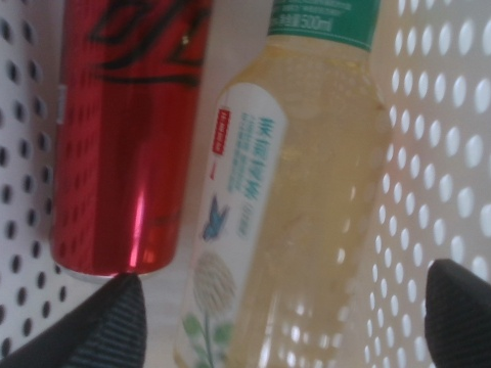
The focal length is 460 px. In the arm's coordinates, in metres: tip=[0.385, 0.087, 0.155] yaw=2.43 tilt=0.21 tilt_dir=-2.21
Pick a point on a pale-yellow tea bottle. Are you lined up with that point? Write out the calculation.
Pale-yellow tea bottle: pixel (284, 194)
Spot straight below the gripper: (290, 237)
Gap right in the image ~ -0.001 m
Gap up in the image ~ 0.016 m
Image right, in the arm's axes = (cos(yaw), sin(yaw)) = (cos(2.43), sin(2.43)) = (-0.757, 0.653)
Image up, in the arm's axes = (-sin(yaw), cos(yaw)) = (-0.653, -0.757)
Move = gap right * image right + gap up * image up = -0.001 * (-0.757, 0.653) + 0.016 * (-0.653, -0.757) = (-0.010, -0.013) m
Target = tip + move = (0.385, 0.087) + (-0.010, -0.013) = (0.375, 0.074) m
Distance to move = sqrt((-0.010)**2 + (-0.013)**2) = 0.016 m
Lined up (within 0.02 m)? 0.016 < 0.02, so yes
